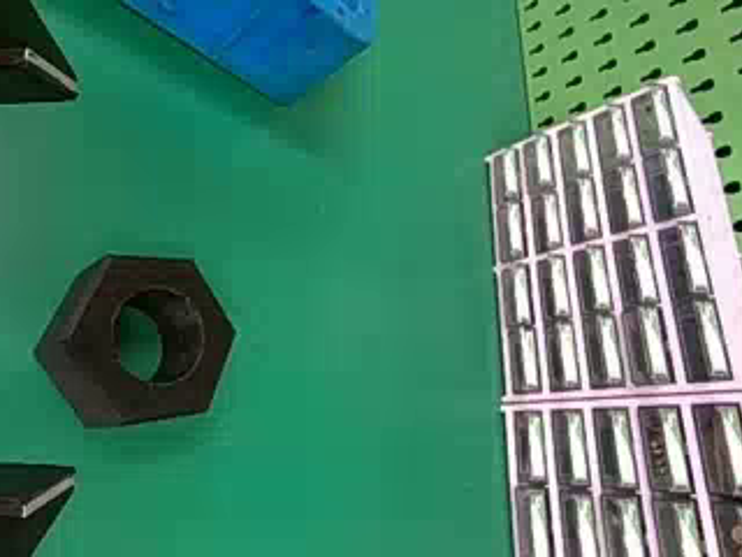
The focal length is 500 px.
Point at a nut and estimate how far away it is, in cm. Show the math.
Position in the image: (154, 284)
Endpoints: (40, 341), (233, 341)
Size in the image = 233 − 40 = 193 px
Real size ≈ 9.8 cm
Distance from the camera = focal length × real size / size in the image = 500 × 9.8 / 193 = 25.4 cm
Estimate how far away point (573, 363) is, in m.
0.525
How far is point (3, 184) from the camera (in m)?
0.265
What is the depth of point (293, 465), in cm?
35.9
